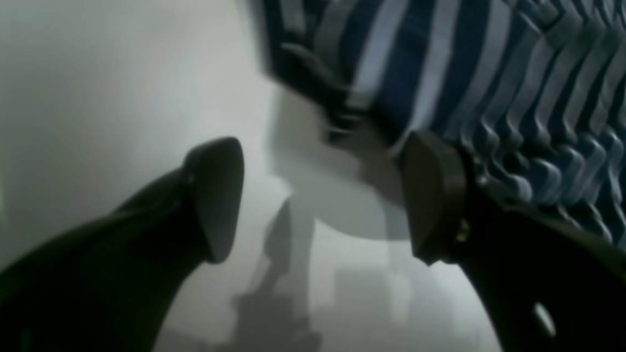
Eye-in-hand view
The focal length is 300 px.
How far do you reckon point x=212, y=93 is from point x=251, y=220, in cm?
7.9
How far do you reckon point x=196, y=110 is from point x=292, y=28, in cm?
7.7
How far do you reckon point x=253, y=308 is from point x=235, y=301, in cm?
1.1
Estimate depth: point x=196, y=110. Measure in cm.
17.9
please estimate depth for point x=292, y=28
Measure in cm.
18.2
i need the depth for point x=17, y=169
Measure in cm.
16.7
